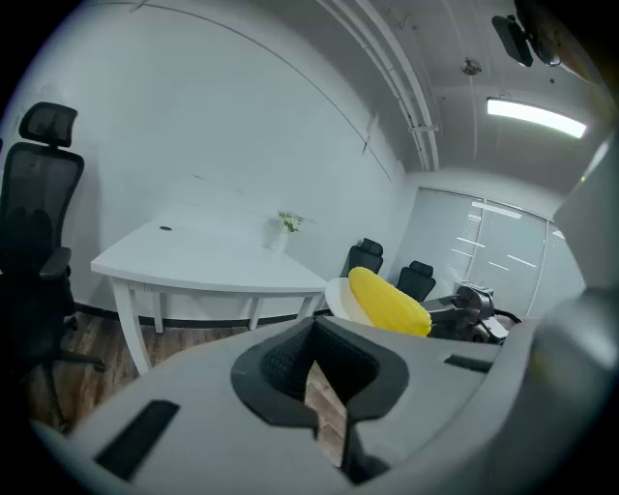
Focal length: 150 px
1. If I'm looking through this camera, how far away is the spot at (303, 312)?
About 30.1 inches from the camera.
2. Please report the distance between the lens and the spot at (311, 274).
I'd estimate 34.4 inches.
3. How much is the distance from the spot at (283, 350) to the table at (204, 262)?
The distance is about 22.6 inches.
